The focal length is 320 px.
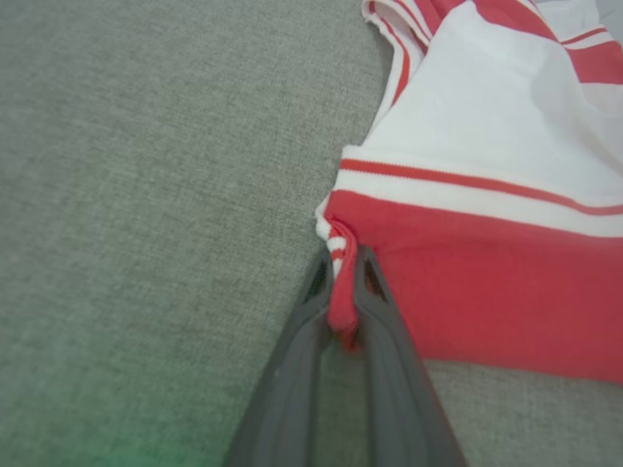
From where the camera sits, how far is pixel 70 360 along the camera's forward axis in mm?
76

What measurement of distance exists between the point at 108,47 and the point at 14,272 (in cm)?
8.3

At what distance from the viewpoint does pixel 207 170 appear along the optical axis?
10.1 centimetres

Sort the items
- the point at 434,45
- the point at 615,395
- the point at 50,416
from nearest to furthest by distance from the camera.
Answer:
the point at 50,416, the point at 615,395, the point at 434,45

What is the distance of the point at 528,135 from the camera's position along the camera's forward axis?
132mm

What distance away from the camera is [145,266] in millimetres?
87

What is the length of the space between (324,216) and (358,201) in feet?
0.042

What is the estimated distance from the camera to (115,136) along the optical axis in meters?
0.101

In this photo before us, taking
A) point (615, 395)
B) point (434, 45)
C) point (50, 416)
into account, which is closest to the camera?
point (50, 416)

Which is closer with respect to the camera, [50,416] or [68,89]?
[50,416]

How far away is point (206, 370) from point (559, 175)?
0.496ft

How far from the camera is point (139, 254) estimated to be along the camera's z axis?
8.8cm

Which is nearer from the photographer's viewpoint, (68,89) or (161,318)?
(161,318)

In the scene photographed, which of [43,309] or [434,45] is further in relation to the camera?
[434,45]

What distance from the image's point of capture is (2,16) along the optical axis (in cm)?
11.5

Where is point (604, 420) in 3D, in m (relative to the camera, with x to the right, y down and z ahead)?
(0.097, 0.062, 0.088)

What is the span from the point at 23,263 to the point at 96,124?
46 millimetres

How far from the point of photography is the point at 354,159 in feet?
0.360

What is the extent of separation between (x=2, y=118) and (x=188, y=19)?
0.244ft

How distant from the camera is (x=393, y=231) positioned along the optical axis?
0.100 metres

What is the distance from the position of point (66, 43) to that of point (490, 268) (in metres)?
0.166

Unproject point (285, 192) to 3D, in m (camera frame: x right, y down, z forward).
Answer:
(-0.008, -0.013, 0.103)

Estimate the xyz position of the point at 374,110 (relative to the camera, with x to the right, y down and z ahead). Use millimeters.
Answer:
(26, -50, 127)
